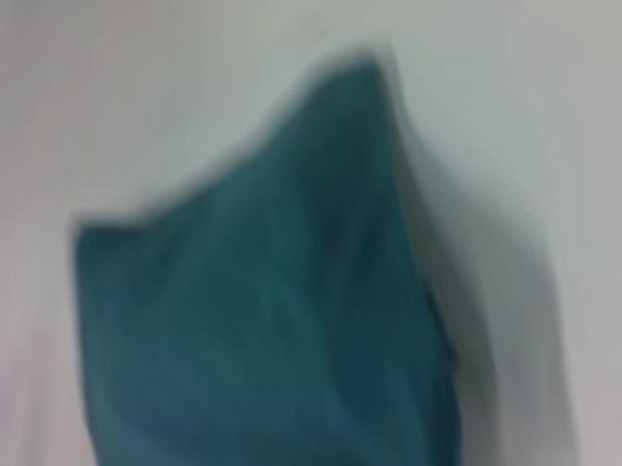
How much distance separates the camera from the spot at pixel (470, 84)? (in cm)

around 29.2cm

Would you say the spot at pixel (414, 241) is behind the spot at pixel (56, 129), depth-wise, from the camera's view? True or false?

false

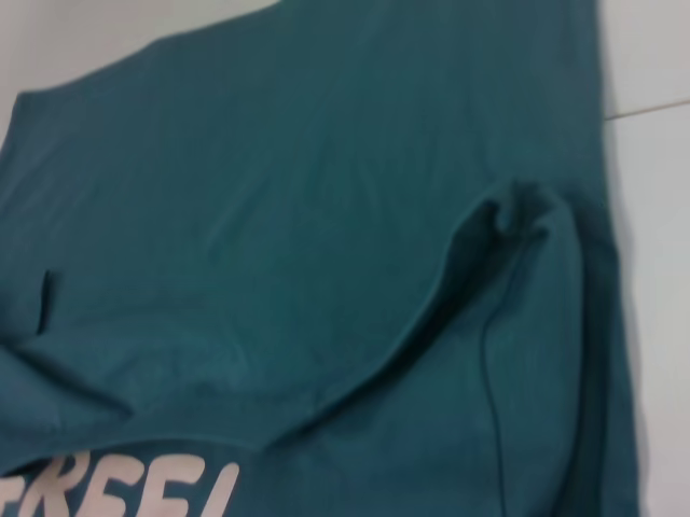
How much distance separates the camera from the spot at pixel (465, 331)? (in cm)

around 29.1cm

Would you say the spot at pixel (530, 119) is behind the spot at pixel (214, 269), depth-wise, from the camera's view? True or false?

false

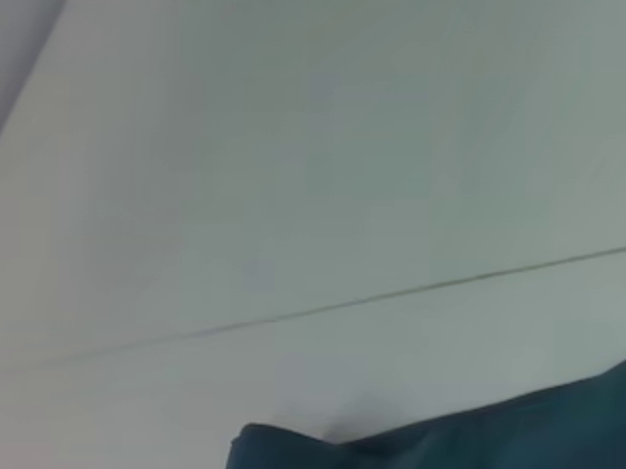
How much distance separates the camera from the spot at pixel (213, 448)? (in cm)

around 59.1cm

